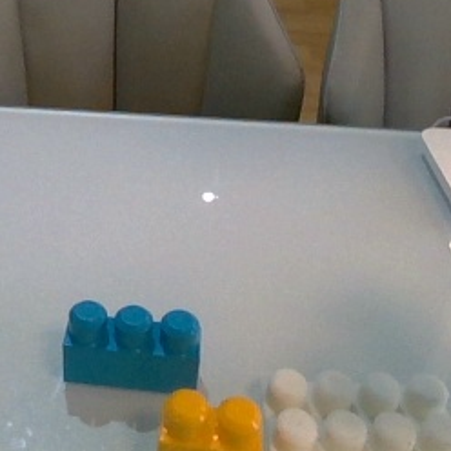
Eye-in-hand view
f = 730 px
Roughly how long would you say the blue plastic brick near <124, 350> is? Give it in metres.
0.094
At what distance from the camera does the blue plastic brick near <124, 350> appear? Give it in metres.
0.496
